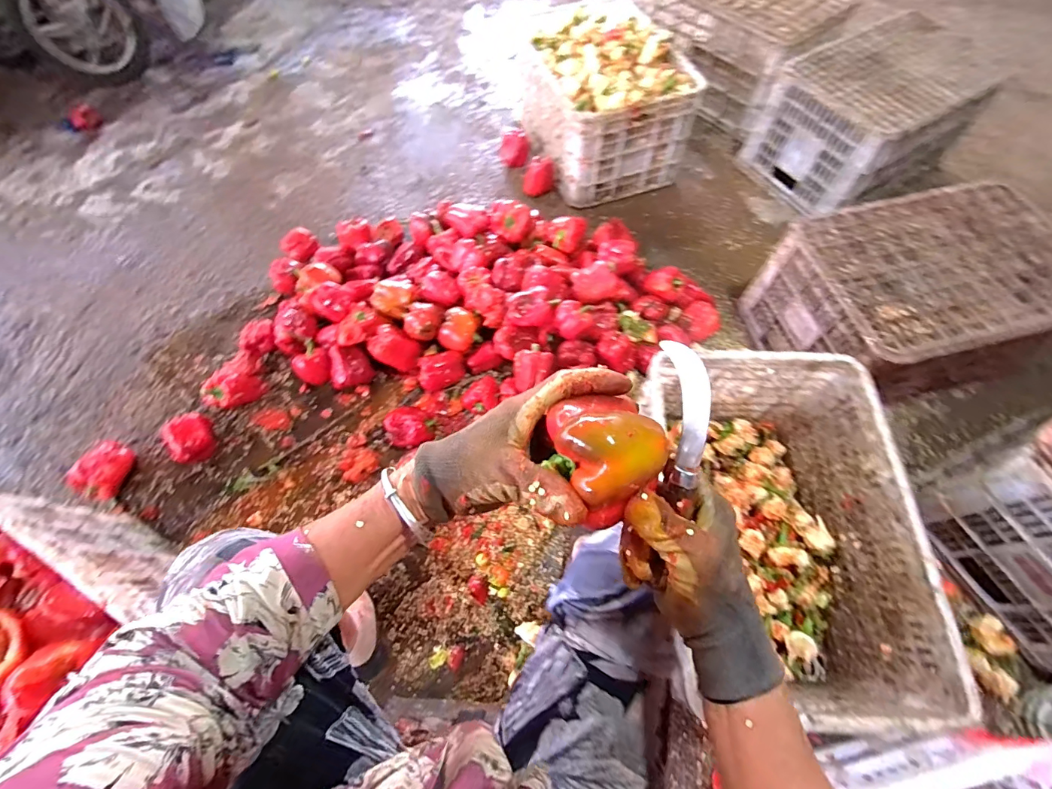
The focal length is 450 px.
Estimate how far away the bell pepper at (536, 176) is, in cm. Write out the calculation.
Endpoints: (536, 155), (536, 197)
True span ≈ 12.1 cm
Span in pixels = 197 − 155 = 42 px
Distance from the camera = focal length × true span ÷ span in pixels = 450 × 12.1 ÷ 42 = 129.6 cm
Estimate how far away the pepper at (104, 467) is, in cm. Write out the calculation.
Endpoints: (116, 441), (84, 495)
True span ≈ 12.9 cm
Span in pixels = √((116 − 84)² + (495 − 441)²) = 63 px
Distance from the camera = focal length × true span ÷ span in pixels = 450 × 12.9 ÷ 63 = 92.1 cm
